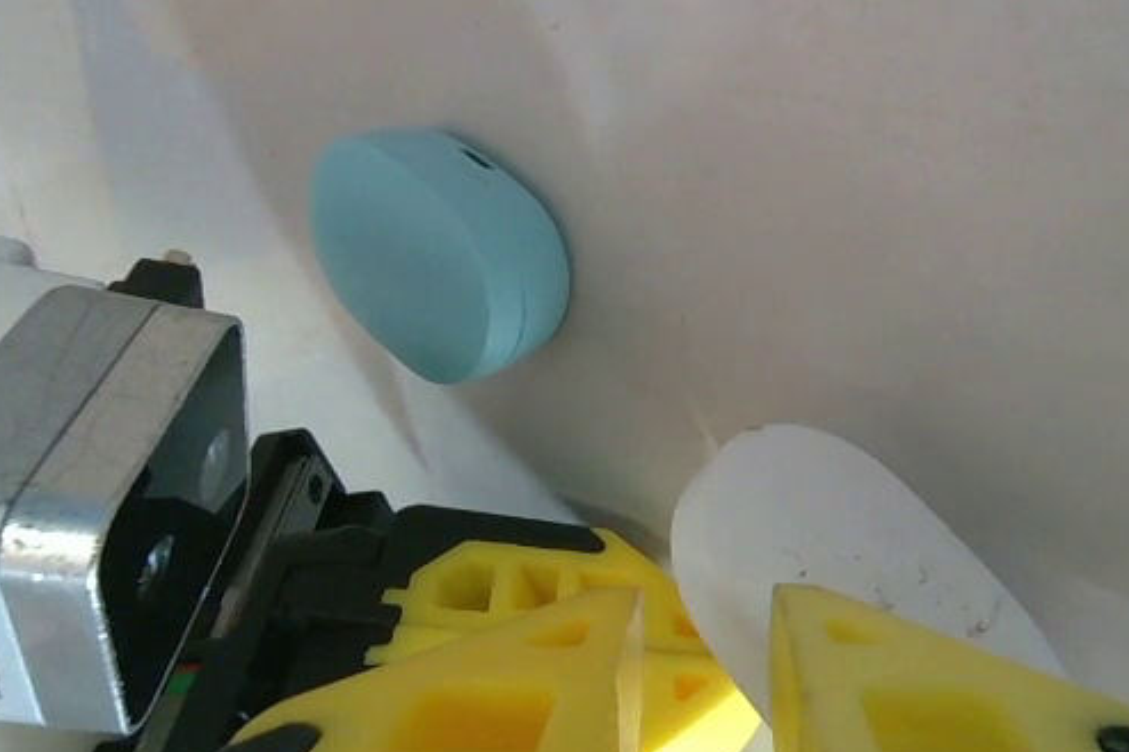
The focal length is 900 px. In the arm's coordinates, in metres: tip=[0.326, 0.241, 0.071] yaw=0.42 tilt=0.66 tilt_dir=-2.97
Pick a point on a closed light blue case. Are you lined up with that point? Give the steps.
Closed light blue case: at (437, 254)
Spot straight below the gripper: (815, 538)
Error right in the picture: about -0.086 m
Error up in the picture: about 0.020 m
Picture right, in the arm's axes = (cos(yaw), sin(yaw)) = (cos(0.42), sin(0.42)) = (0.913, 0.408)
Picture up, in the arm's axes = (-sin(yaw), cos(yaw)) = (-0.408, 0.913)
Move = error right * picture right + error up * picture up = -0.086 * (0.913, 0.408) + 0.020 * (-0.408, 0.913) = (-0.087, -0.017) m
New position = tip + move = (0.326, 0.241) + (-0.087, -0.017) = (0.239, 0.224) m
Length of the move = sqrt((-0.087)^2 + (-0.017)^2) = 0.089 m
Lined up (within 0.02 m)? 0.089 >= 0.02, so no
